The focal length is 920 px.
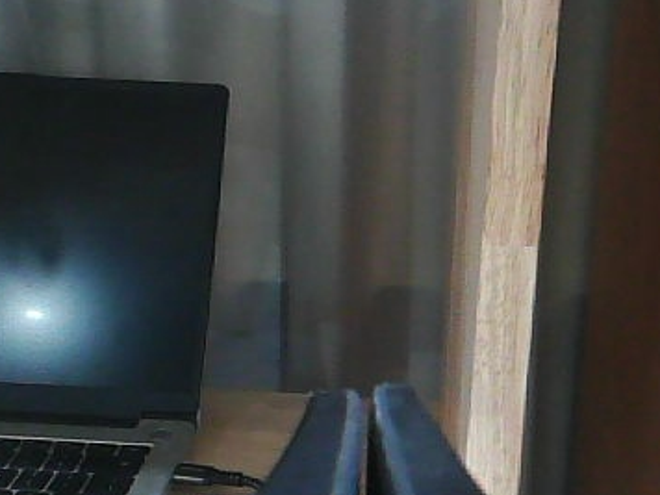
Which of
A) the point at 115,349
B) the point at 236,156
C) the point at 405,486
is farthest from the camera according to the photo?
the point at 236,156

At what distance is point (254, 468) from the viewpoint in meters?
0.528

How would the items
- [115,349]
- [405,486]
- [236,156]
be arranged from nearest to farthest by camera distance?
[405,486] < [115,349] < [236,156]

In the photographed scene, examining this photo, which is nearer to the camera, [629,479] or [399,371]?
[629,479]

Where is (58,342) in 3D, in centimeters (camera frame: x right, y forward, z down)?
(-16.3, 55.9, 5.7)

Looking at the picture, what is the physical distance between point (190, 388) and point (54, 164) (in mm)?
164

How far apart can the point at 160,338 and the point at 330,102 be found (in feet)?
0.780

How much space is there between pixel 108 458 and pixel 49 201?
166mm

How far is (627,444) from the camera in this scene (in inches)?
25.40

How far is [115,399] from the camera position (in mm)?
552

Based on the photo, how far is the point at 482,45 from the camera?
1.125 ft

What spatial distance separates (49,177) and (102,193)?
3.5 cm

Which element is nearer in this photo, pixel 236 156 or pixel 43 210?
pixel 43 210

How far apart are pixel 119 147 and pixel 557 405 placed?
39.8 centimetres

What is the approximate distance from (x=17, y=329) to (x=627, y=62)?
1.447 feet

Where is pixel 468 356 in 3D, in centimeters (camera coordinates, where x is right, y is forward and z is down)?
(5.1, 33.7, 4.0)

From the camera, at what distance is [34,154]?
0.580 meters

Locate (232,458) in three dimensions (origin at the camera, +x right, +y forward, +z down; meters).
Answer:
(-0.056, 0.536, 0.122)

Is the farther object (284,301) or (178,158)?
(284,301)

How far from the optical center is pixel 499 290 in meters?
0.316

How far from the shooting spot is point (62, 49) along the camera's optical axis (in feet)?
2.214

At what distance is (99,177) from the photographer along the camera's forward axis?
0.576m

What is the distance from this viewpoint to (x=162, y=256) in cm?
56.8
